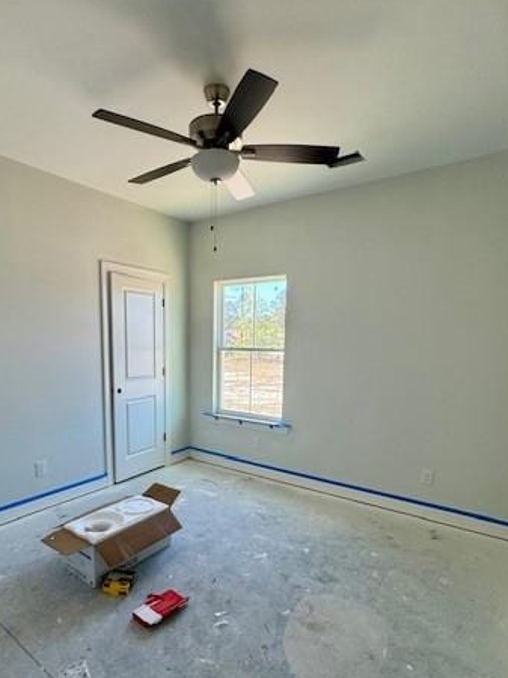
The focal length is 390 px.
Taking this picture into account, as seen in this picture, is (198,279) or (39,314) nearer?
(39,314)

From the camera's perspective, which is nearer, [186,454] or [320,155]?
[320,155]

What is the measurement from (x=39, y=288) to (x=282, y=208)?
2.23m

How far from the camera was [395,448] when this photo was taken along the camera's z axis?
3.19m

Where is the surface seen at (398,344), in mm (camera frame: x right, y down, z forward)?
(1120, 82, 3220)

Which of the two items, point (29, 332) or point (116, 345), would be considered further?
point (116, 345)

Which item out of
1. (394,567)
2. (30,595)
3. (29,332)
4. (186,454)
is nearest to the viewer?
(30,595)

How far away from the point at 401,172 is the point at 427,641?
3.05 m

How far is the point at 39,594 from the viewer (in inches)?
70.7

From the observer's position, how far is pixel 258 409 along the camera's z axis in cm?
395

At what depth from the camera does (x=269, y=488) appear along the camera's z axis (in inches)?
137

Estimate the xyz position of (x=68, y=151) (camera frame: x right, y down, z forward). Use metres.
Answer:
(-1.27, -1.23, 2.69)

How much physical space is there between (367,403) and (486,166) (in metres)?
1.82

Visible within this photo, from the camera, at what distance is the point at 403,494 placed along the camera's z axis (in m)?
3.13

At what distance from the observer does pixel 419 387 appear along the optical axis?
3.12m

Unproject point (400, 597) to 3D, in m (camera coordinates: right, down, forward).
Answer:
(0.80, 1.44, 2.03)

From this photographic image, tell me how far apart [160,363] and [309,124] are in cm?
244

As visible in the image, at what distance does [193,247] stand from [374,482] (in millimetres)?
2976

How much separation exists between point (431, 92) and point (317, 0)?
87 cm

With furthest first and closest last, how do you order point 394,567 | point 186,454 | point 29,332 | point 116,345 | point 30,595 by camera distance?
point 186,454 → point 116,345 → point 29,332 → point 394,567 → point 30,595

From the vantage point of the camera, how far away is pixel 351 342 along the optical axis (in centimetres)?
342

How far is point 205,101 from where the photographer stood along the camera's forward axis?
7.48ft

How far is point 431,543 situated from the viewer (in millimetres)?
2649
